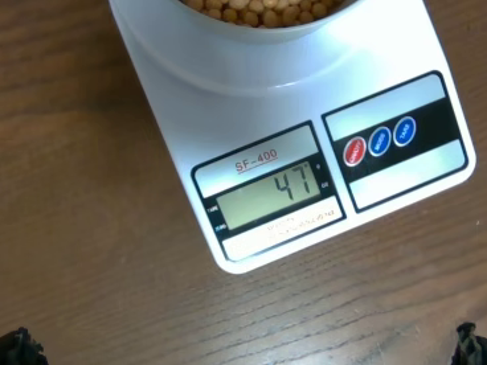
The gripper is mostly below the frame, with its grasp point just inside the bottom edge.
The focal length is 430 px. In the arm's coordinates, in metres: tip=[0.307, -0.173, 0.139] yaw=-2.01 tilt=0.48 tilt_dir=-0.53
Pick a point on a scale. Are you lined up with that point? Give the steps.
Scale: at (312, 122)
Where the gripper would land: (233, 275)
Offset right in the image ≈ 0.040 m
Offset up in the image ≈ 0.082 m
Image right, in the arm's axes = (cos(yaw), sin(yaw)) = (cos(-2.01), sin(-2.01)) = (-0.425, -0.905)
Image up, in the arm's axes = (-sin(yaw), cos(yaw)) = (0.905, -0.425)
Move = offset right × image right + offset up × image up = 0.040 × (-0.425, -0.905) + 0.082 × (0.905, -0.425) = (0.057, -0.071) m
New position = tip + move = (0.307, -0.173) + (0.057, -0.071) = (0.364, -0.244) m
Distance to move = √(0.057² + (-0.071)²) = 0.091 m
Lined up (within 0.02 m)? 0.091 ≥ 0.02, so no
